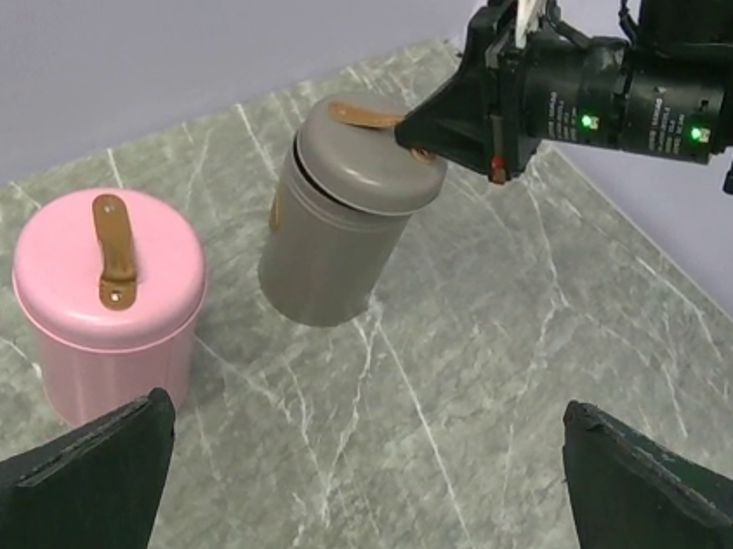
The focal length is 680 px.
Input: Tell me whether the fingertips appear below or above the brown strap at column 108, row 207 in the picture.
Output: below
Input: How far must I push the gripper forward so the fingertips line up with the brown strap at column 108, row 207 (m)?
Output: 0.235 m
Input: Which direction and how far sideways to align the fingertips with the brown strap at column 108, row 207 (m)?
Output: left 0.170 m
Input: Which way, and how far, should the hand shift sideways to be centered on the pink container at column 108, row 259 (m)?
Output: left 0.159 m
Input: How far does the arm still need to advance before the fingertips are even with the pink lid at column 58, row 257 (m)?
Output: 0.194 m
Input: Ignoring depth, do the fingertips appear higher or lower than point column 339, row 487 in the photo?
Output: higher
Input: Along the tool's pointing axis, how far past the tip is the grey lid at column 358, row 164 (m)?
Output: 0.299 m
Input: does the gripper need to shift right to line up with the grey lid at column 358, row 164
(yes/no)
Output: no
